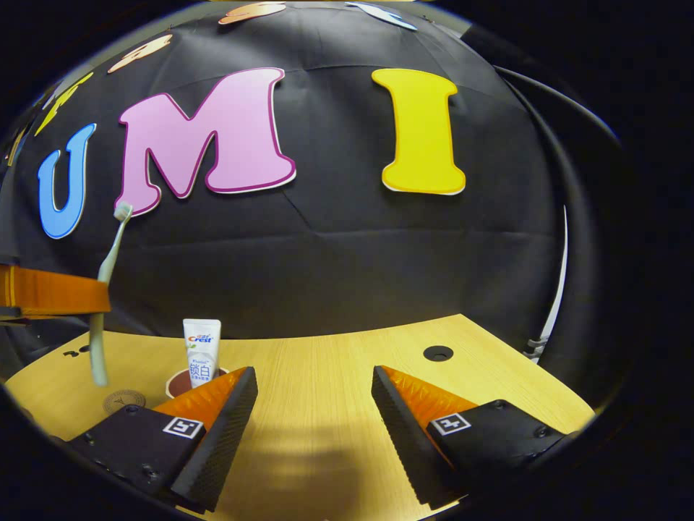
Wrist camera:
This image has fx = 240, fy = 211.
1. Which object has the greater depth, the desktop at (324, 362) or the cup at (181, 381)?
the desktop
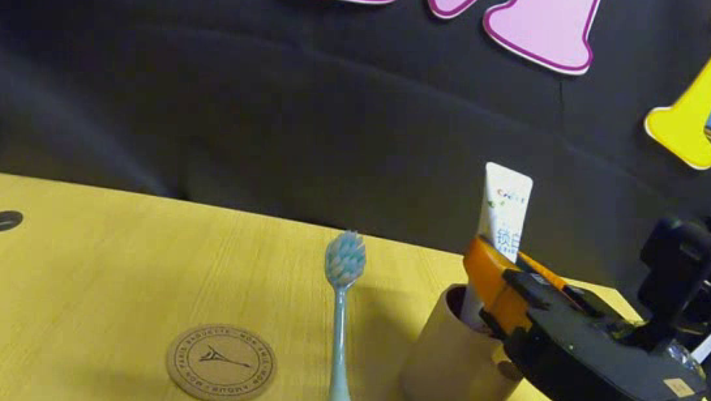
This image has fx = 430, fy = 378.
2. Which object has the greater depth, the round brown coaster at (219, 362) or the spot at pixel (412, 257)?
the spot at pixel (412, 257)
